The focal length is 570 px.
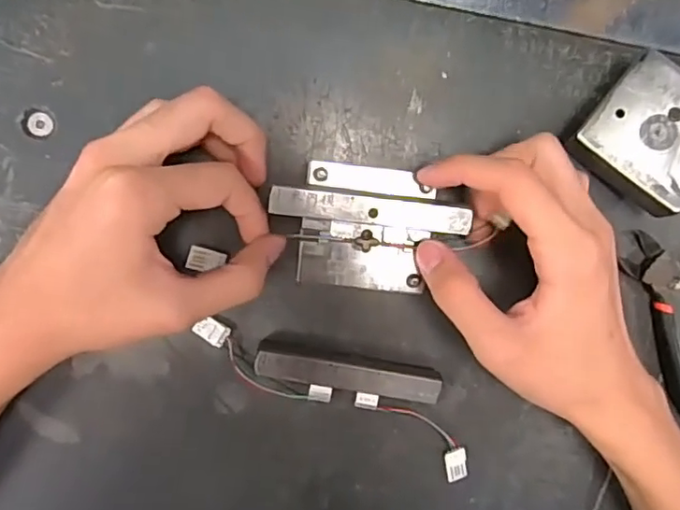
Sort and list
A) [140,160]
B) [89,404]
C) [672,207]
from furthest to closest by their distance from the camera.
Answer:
[89,404] → [672,207] → [140,160]

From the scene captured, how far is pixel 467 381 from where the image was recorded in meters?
0.319

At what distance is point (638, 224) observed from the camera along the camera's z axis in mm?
316

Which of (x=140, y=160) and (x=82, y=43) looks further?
(x=82, y=43)

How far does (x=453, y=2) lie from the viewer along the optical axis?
0.963ft

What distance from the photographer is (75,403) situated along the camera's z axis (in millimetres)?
307

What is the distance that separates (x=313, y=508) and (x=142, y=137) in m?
0.219

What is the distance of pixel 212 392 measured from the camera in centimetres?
30.9

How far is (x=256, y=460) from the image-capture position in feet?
1.044

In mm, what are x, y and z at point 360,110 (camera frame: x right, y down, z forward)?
(11, -77, 297)

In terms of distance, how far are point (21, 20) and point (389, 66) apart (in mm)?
182

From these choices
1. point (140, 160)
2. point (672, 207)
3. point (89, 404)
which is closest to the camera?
point (140, 160)

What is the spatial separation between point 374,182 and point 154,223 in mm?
105

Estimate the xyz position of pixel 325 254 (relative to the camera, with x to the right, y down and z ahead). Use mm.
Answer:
(-6, -1, 280)

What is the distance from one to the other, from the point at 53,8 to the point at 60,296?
0.479 feet

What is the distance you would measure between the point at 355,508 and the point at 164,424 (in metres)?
0.115

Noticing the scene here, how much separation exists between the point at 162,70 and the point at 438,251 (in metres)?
0.165

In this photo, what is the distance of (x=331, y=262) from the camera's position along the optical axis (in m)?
0.280

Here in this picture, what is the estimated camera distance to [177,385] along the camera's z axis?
309mm

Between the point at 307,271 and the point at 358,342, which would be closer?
the point at 307,271

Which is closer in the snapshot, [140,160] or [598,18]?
[140,160]

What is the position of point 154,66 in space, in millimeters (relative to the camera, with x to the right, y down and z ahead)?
(-92, -95, 286)

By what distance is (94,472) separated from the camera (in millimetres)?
312
